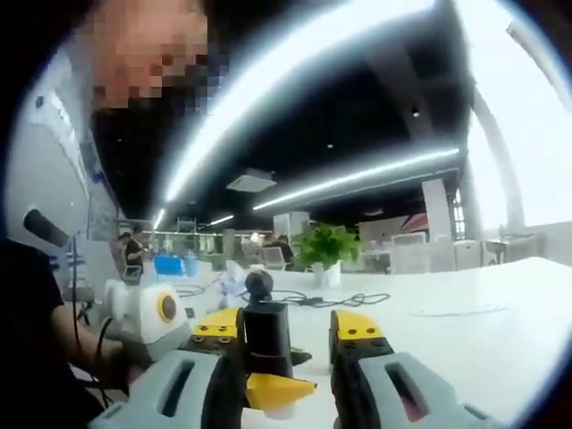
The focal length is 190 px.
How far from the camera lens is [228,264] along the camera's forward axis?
0.836 m

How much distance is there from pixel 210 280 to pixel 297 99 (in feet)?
6.889

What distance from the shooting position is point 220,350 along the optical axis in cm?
6.3

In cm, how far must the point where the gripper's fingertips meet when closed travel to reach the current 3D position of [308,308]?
50.7

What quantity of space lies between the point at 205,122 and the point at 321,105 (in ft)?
5.090

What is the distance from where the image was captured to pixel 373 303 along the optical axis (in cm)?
55.0

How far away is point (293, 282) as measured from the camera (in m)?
1.025

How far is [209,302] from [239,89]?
1.931m

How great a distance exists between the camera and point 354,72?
1487mm

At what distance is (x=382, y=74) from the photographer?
1443mm

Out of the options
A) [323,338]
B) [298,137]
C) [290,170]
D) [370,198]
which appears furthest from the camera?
[370,198]

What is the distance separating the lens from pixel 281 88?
68.90 inches

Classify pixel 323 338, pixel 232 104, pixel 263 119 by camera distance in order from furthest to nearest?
pixel 263 119 → pixel 232 104 → pixel 323 338

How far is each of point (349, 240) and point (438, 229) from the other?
4375 mm

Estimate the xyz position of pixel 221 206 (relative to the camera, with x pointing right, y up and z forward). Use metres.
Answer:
(-2.162, 0.386, 5.259)

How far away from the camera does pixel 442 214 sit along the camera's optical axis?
3681 mm

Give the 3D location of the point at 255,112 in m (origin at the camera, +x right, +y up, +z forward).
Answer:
(-0.506, 1.376, 2.094)

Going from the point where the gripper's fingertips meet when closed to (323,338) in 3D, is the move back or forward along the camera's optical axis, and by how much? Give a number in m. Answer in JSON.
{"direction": "forward", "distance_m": 0.230}

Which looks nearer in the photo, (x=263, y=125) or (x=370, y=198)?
(x=263, y=125)

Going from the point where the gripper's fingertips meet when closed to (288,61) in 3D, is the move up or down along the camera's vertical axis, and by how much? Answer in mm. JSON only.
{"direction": "up", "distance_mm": 1461}

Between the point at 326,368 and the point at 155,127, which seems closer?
the point at 326,368

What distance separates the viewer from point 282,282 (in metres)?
1.042

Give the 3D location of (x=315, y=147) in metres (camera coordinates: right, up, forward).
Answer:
(0.349, 1.214, 2.970)

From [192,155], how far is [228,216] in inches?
109.92

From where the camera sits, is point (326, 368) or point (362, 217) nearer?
point (326, 368)

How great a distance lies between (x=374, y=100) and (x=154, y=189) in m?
4.907

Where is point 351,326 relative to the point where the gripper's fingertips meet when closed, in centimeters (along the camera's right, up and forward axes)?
(1.6, 0.3, -4.9)
